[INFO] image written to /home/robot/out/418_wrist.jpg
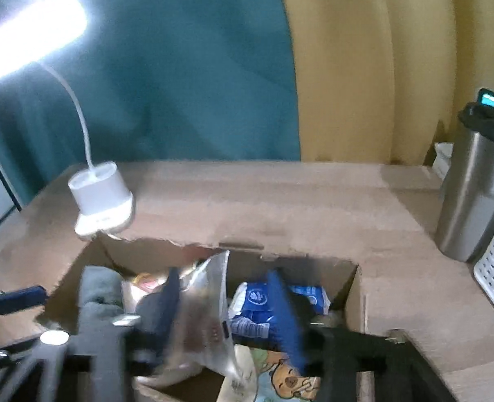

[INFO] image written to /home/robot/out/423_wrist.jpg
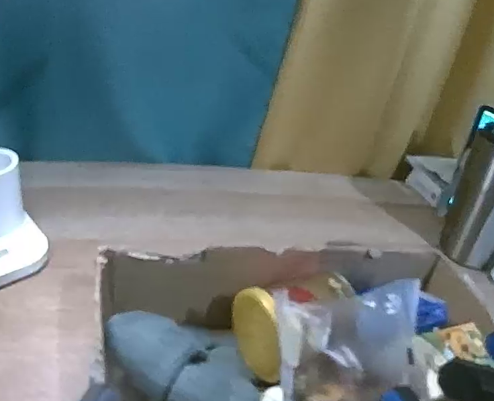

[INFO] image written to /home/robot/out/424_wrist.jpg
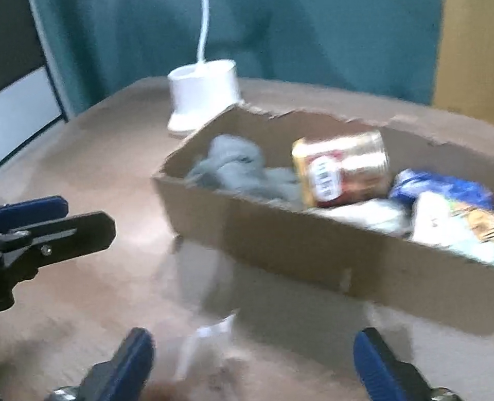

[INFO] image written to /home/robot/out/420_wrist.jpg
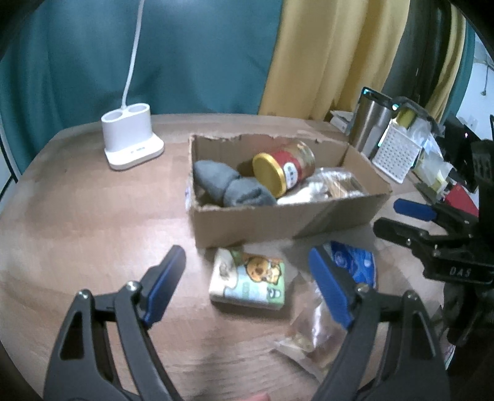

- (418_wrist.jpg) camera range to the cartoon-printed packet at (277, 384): 4.4 inches
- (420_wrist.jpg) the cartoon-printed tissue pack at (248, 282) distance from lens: 5.6 inches
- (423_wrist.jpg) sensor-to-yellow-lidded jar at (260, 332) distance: 8.5 inches
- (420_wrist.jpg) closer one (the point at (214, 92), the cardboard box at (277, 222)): The cardboard box at (277, 222)
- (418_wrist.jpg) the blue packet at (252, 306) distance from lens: 6.7 inches
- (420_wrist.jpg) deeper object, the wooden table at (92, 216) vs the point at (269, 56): The point at (269, 56)
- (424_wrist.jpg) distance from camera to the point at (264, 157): 12.0 inches
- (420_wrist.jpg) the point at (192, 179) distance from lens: 6.1 inches
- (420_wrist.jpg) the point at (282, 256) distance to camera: 7.5 inches
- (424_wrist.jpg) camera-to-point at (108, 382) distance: 2.8 inches
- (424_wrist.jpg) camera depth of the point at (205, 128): 10.3 inches
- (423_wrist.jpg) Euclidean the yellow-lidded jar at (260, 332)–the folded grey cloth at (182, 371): 2.2 inches
